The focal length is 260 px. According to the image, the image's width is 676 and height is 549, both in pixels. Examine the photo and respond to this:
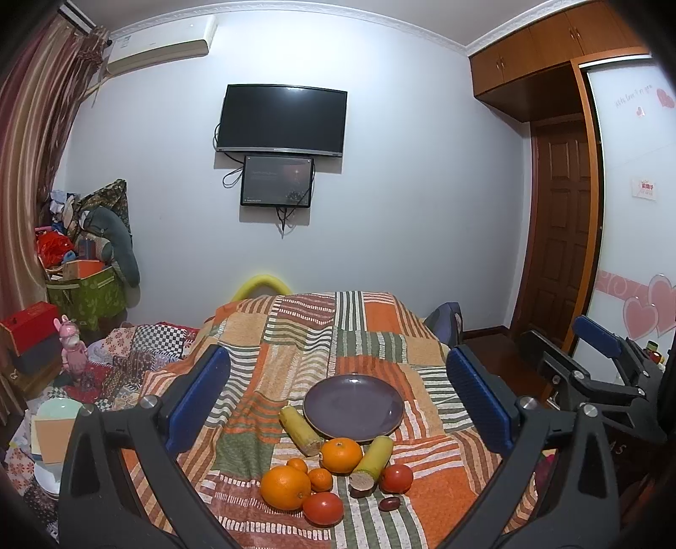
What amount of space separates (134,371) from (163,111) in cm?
149.7

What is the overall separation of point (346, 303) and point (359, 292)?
0.122 meters

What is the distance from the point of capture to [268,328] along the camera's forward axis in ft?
2.272

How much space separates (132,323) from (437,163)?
240.7 centimetres

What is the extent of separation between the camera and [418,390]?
51.6 centimetres

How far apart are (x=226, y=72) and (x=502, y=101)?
2.037m

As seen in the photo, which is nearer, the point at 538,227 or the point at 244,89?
the point at 244,89

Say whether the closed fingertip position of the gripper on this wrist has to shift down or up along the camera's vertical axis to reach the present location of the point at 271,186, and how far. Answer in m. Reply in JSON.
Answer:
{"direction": "up", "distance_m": 0.508}

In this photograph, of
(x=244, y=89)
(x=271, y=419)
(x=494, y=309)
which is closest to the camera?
(x=271, y=419)

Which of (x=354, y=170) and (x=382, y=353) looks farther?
(x=354, y=170)

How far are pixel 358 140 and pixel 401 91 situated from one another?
1.699 feet

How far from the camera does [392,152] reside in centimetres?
151.4

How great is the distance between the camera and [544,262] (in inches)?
66.22

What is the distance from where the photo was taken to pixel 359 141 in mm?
1457

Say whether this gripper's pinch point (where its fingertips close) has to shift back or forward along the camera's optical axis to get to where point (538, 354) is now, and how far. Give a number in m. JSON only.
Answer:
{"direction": "back", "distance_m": 0.020}

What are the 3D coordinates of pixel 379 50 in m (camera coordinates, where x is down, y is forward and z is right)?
(-1.553, 1.312, 0.281)

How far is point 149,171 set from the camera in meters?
1.198

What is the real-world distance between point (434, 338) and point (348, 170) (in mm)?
1109

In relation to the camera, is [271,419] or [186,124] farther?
[186,124]

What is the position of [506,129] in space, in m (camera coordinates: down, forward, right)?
(-1.244, 1.654, 1.447)

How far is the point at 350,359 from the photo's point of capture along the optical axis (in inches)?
24.97

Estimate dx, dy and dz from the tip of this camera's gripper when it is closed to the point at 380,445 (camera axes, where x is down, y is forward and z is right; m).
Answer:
(0.232, 0.203, 0.063)

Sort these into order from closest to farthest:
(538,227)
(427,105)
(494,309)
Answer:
(427,105)
(538,227)
(494,309)

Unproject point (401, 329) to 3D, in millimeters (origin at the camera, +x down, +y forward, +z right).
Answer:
(183, 803, 197)

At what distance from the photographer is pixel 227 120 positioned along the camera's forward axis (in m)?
1.191

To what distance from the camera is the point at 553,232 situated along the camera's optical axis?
1571 millimetres

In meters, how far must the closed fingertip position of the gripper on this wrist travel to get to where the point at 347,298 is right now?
0.803
